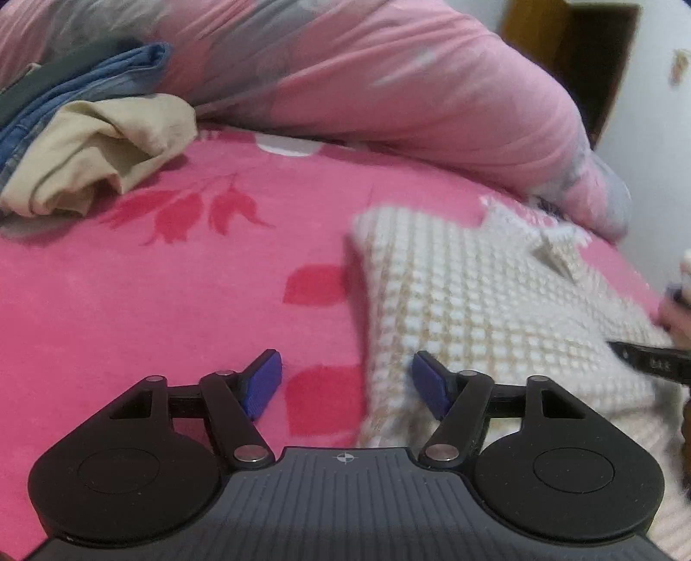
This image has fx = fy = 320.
depth order point <411, 82> vs point <533, 310> - farther:
point <411, 82>
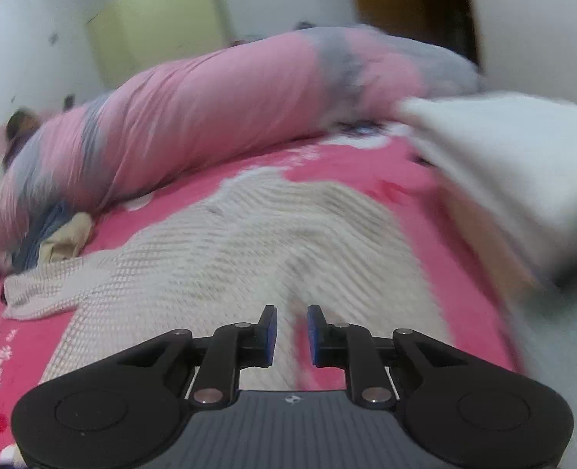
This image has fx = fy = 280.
depth order point <463, 297> vs point <478, 337> - farther:
point <463, 297>
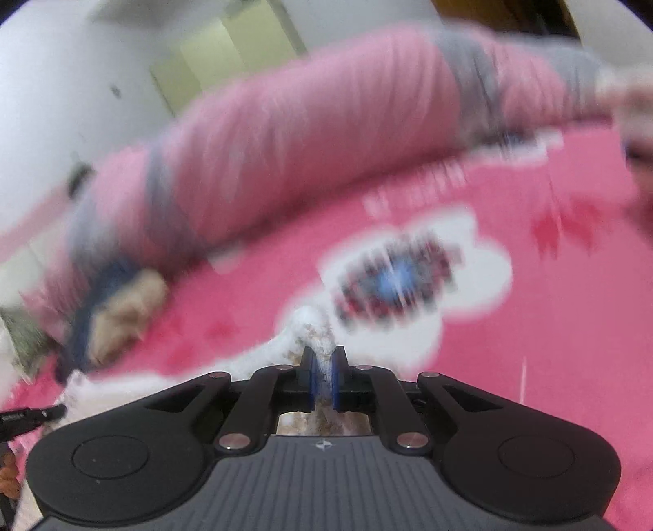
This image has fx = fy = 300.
depth order point <343, 510> vs point <565, 365> - farther:
point <565, 365>
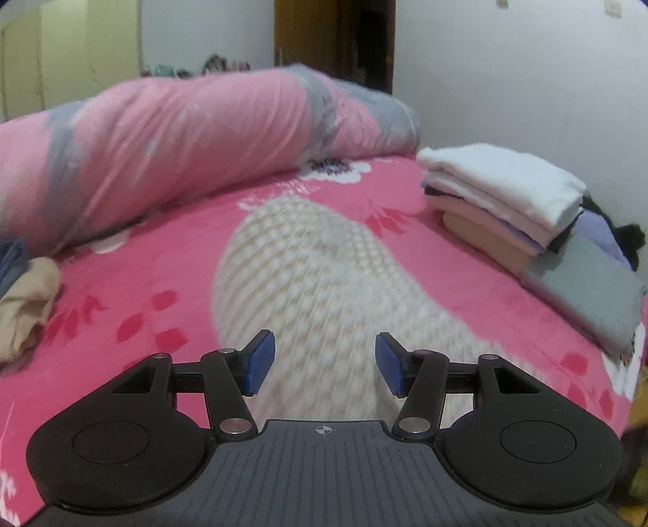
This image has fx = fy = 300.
depth order point <463, 123> vs point <115, 180> - farther:
point <463, 123>
